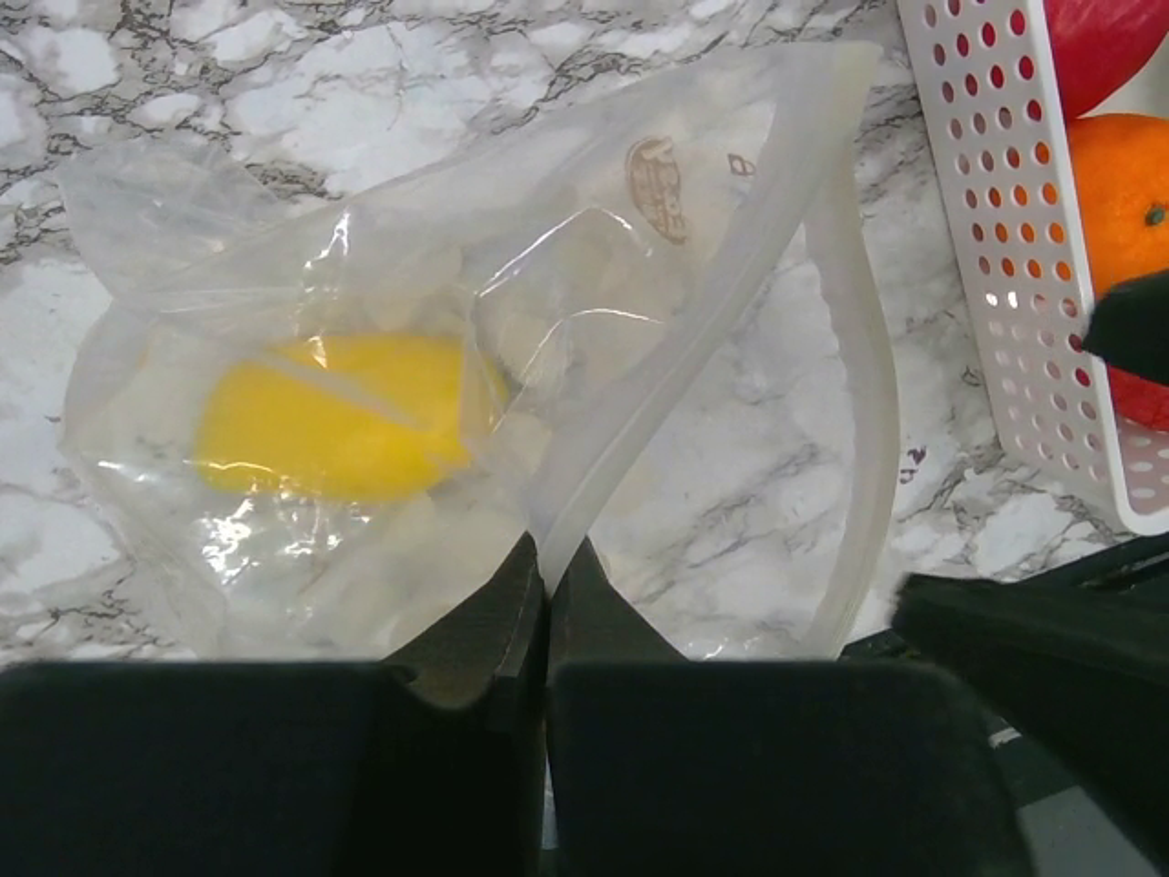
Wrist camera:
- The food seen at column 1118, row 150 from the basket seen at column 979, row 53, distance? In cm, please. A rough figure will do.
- Somewhere around 6 cm.
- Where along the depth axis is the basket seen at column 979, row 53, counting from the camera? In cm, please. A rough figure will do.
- 26 cm or so.
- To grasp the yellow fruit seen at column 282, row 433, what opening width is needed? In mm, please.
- The yellow fruit seen at column 282, row 433: about 67 mm.
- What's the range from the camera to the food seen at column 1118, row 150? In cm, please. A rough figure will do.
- It's 26 cm away.
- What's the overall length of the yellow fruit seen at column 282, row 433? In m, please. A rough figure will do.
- 0.12 m end to end.
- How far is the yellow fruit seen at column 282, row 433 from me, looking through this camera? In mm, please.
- That's 291 mm.
